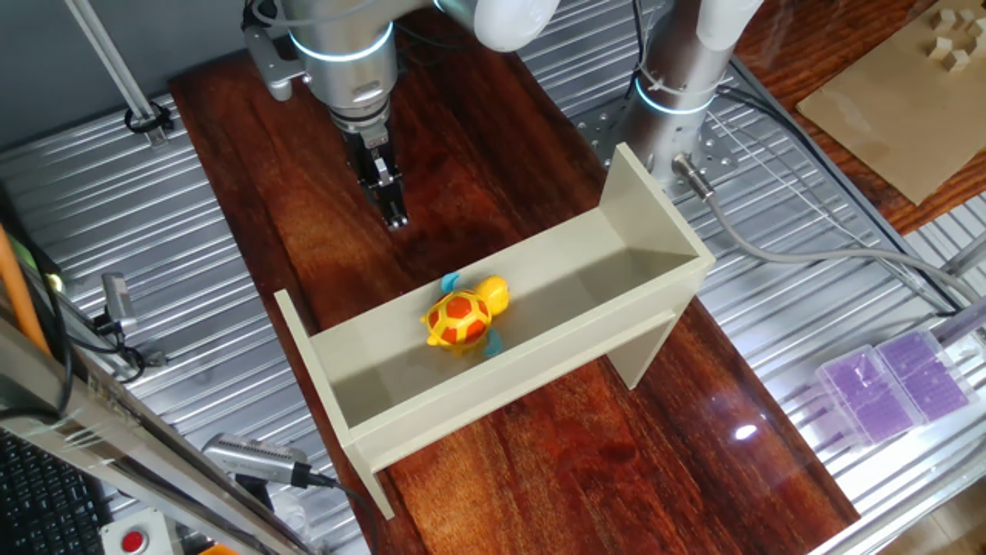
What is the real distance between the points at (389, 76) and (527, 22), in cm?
17.0
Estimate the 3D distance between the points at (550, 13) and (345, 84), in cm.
21.3
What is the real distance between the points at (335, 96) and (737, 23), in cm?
54.6
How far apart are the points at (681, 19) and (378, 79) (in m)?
0.452
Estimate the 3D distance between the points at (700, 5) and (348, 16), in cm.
47.9
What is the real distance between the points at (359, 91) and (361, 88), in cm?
0.4
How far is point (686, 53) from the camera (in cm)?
97.6
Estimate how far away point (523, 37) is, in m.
0.652
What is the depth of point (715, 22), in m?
0.907
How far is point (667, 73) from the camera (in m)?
1.018
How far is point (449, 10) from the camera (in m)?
0.651
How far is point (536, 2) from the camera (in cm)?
62.7
